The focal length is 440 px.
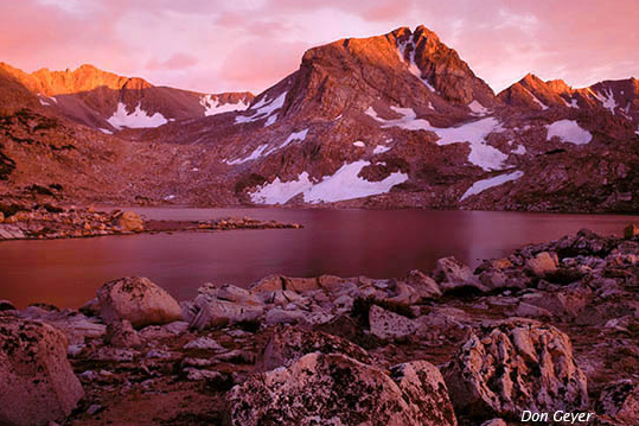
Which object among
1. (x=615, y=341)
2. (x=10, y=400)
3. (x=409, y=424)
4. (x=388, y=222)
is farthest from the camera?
(x=388, y=222)

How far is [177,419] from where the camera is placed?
651 cm

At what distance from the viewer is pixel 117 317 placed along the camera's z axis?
1343cm

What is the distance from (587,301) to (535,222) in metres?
56.7

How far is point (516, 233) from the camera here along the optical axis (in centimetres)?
5229

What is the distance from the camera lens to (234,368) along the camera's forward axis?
30.7 feet

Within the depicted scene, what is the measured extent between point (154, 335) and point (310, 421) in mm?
9167

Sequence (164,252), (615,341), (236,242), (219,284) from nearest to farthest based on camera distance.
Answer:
(615,341), (219,284), (164,252), (236,242)

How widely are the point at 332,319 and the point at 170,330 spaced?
4.98m

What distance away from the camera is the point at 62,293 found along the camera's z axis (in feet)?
74.6

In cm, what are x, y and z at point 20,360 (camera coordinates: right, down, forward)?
(-439, 216, 634)

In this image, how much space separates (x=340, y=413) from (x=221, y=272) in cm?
2563

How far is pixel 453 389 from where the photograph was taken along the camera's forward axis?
632 centimetres

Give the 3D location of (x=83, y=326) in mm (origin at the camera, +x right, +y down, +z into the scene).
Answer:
(-6806, 3288, 12493)

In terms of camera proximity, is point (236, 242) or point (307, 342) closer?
point (307, 342)

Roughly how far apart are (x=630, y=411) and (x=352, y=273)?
78.6 ft

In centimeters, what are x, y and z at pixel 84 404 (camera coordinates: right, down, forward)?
(-381, 310, 704)

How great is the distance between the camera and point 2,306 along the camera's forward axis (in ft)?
55.0

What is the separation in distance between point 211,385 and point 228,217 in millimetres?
66312

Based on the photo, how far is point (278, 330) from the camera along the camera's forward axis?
698 centimetres

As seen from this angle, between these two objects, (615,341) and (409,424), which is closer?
(409,424)

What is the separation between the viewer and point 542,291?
18599 mm

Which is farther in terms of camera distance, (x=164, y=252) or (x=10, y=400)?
(x=164, y=252)
